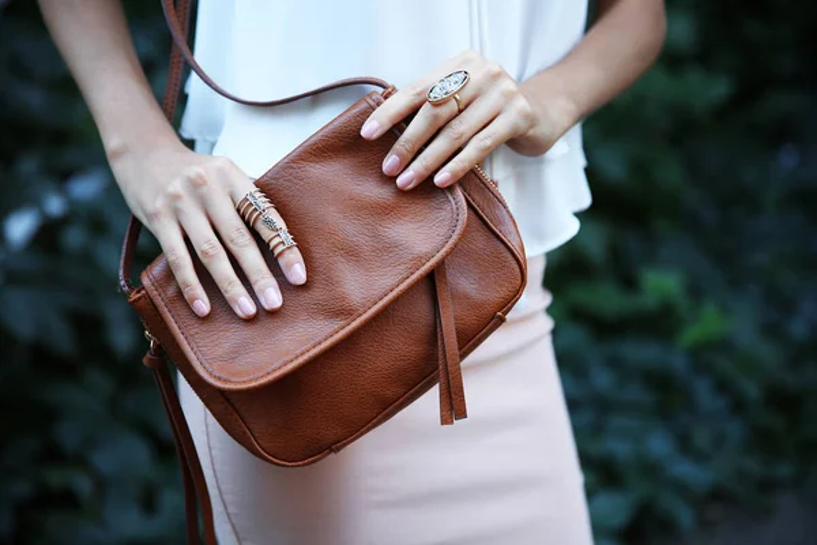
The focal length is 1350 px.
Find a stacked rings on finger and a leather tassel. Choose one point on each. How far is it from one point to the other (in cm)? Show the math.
Stacked rings on finger: at (259, 211), depth ≈ 97.8 cm
Leather tassel: at (448, 354), depth ≈ 98.6 cm
Gap across the image ≈ 17.2 cm
Depth gap = 98.6 − 97.8 = 0.8 cm
Total distance = √(gap across the image² + depth gap²) = √(17.2² + 0.8²) = 17.2 cm
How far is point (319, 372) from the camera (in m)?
0.99
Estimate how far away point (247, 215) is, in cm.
98.3
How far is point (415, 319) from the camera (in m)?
0.99
